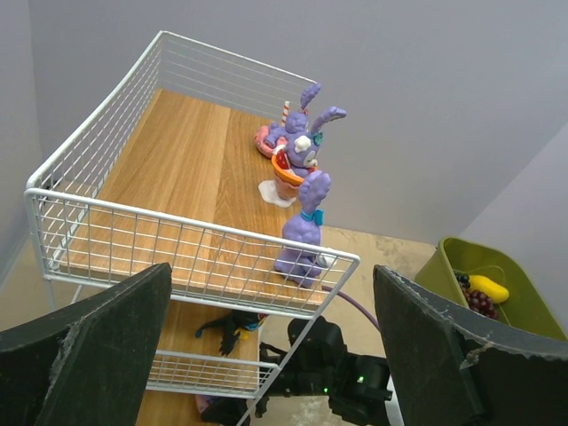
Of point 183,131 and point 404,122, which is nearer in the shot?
point 183,131

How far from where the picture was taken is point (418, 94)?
771mm

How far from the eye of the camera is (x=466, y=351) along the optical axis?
0.238ft

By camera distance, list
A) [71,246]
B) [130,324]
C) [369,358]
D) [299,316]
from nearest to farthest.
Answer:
1. [130,324]
2. [71,246]
3. [299,316]
4. [369,358]

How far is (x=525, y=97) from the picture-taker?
2.666ft

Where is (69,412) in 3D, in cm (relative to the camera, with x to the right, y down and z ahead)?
(-5.1, 4.5, 7.9)

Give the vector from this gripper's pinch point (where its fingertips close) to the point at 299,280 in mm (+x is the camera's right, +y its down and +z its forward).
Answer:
(16, 26, 122)

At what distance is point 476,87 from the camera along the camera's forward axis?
77.6 cm

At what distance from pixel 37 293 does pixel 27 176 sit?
24.6 cm

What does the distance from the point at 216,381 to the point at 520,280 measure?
35.12 inches

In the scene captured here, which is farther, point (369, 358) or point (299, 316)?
point (369, 358)

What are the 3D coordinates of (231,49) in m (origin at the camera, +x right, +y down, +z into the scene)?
(-0.112, -0.317, 0.655)

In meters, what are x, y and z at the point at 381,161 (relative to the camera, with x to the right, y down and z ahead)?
(0.236, -0.139, 0.894)

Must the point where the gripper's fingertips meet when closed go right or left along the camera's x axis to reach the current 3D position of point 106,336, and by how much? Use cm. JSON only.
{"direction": "left", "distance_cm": 4.2}

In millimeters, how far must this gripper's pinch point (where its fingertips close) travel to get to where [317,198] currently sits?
104

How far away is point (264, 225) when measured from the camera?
0.316 meters

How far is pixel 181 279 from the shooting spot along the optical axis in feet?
0.801

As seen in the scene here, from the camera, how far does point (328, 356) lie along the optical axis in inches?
17.60

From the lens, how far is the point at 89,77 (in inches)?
25.91

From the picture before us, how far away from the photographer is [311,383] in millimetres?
477

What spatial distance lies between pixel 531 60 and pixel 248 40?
24.22 inches

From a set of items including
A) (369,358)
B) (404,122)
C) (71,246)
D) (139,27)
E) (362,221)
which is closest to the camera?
(71,246)

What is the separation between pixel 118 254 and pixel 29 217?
0.063m

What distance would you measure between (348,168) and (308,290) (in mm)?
661

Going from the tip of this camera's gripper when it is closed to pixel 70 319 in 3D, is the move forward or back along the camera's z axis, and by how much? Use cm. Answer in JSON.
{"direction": "back", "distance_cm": 6.2}

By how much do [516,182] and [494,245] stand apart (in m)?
0.195

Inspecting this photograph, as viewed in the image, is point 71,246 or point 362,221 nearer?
point 71,246
